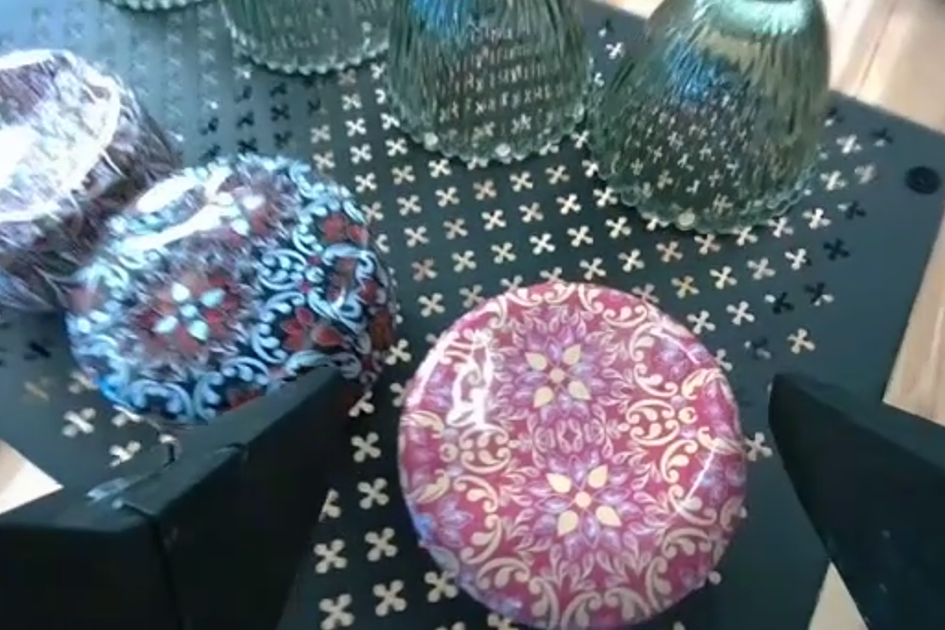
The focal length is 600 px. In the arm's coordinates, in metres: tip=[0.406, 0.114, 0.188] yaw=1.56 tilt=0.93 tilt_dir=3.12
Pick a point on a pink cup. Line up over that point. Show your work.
Pink cup: pixel (568, 450)
Where the gripper would land: (562, 411)
Offset right in the image ≈ 0.000 m
Offset up in the image ≈ -0.010 m
Image right, in the arm's axes = (cos(yaw), sin(yaw)) = (cos(1.56), sin(1.56)) = (0.011, 1.000)
Image up, in the arm's axes = (-sin(yaw), cos(yaw)) = (-1.000, 0.011)
Move = offset right × image right + offset up × image up = 0.000 × (0.011, 1.000) + (-0.010) × (-1.000, 0.011) = (0.010, 0.000) m
Target = tip + move = (0.406, 0.114) + (0.010, 0.000) = (0.416, 0.114) m
Distance to move = √(0.010² + 0.000²) = 0.010 m
Lined up before the move (within 0.02 m)? 0.010 < 0.02, so yes
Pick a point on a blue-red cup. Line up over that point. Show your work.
Blue-red cup: pixel (218, 301)
Where the gripper would land: (562, 411)
Offset right in the image ≈ -0.063 m
Offset up in the image ≈ 0.017 m
Image right, in the arm's axes = (cos(yaw), sin(yaw)) = (cos(1.56), sin(1.56)) = (0.011, 1.000)
Image up, in the arm's axes = (-sin(yaw), cos(yaw)) = (-1.000, 0.011)
Move = offset right × image right + offset up × image up = -0.063 × (0.011, 1.000) + 0.017 × (-1.000, 0.011) = (-0.018, -0.063) m
Target = tip + move = (0.406, 0.114) + (-0.018, -0.063) = (0.388, 0.051) m
Distance to move = √((-0.018)² + (-0.063)²) = 0.066 m
Lined up before the move (within 0.02 m)? 0.066 ≥ 0.02, so no
